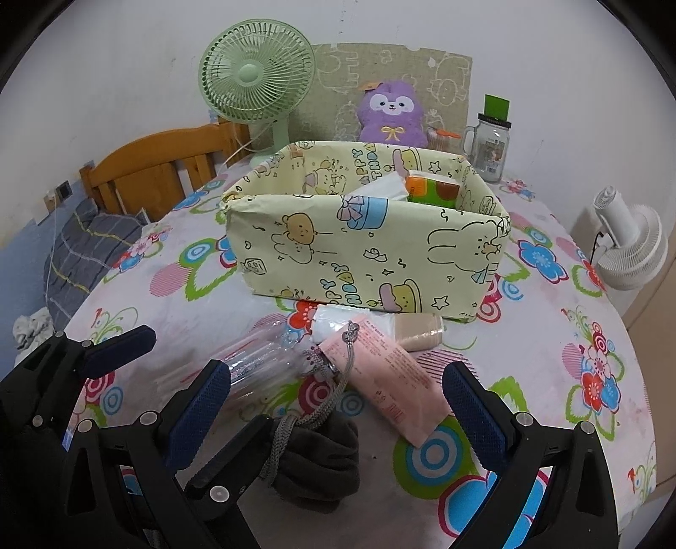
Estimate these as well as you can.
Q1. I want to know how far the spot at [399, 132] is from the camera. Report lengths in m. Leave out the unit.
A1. 0.429

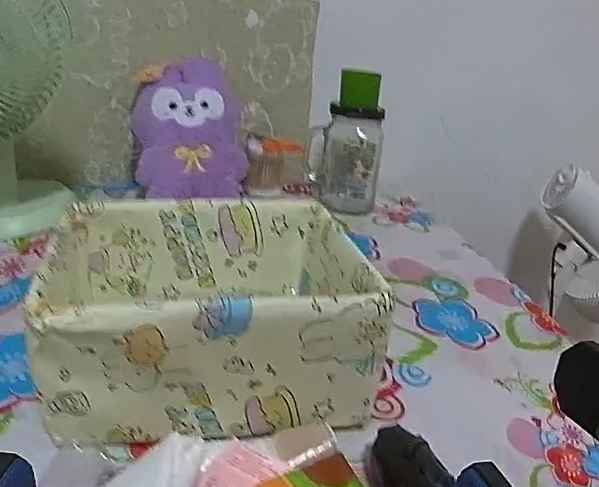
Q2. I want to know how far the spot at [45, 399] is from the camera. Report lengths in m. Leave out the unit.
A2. 0.247

